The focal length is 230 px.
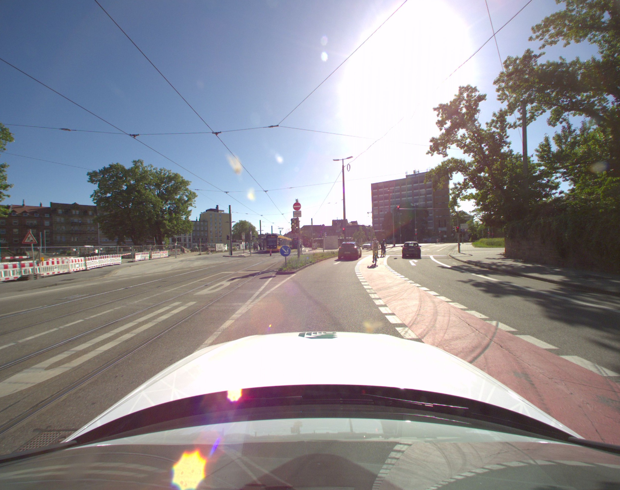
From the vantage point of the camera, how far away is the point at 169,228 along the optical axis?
5238 cm

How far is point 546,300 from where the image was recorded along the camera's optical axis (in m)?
6.05

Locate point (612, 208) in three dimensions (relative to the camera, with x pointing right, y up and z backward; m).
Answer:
(11.49, 1.36, -8.95)

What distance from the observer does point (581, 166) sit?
1891 centimetres

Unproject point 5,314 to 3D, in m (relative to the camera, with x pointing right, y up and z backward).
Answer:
(-7.55, -1.71, -5.67)

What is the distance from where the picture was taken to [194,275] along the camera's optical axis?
12352mm

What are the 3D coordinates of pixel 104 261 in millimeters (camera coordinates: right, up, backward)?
(-20067, -1649, -22228)

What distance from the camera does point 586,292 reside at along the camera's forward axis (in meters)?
6.96

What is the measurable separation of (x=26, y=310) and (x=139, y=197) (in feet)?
163

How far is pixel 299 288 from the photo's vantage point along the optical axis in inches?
312

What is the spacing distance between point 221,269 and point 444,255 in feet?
69.3

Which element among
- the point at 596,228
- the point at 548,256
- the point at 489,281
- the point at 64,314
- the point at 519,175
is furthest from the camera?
the point at 519,175

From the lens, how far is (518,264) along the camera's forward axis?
44.1ft

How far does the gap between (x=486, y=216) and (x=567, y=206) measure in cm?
1108

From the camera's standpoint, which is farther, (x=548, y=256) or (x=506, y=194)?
(x=506, y=194)

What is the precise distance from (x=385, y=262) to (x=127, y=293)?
14.5 metres

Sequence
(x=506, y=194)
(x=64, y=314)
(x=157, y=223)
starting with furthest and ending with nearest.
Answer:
(x=157, y=223) > (x=506, y=194) > (x=64, y=314)

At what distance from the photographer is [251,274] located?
40.0 feet

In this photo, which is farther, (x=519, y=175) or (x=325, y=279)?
(x=519, y=175)

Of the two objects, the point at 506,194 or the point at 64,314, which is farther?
the point at 506,194

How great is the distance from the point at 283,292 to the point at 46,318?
546 centimetres

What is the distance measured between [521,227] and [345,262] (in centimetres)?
1171

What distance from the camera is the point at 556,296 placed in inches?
256
